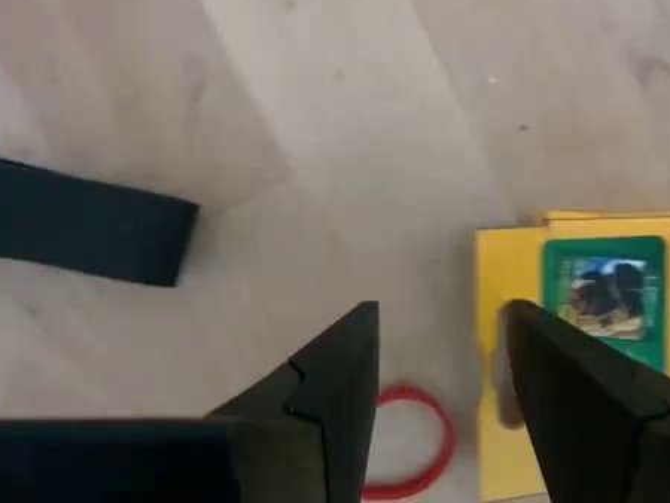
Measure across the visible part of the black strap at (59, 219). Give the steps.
Real size: about 2.0 cm
Edge pixels: (49, 264), (70, 175)
Size in the image = sqrt((70 - 49)^2 + (264 - 175)^2) = 91 px
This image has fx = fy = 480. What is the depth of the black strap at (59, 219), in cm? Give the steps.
Depth = focal length * real size / size in the image = 480 * 2.0 / 91 = 10.5 cm
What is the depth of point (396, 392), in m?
0.125
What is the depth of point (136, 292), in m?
0.118
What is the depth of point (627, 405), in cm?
6.1
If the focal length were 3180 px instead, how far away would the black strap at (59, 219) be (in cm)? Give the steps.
Depth = focal length * real size / size in the image = 3180 * 2.0 / 91 = 69.9 cm
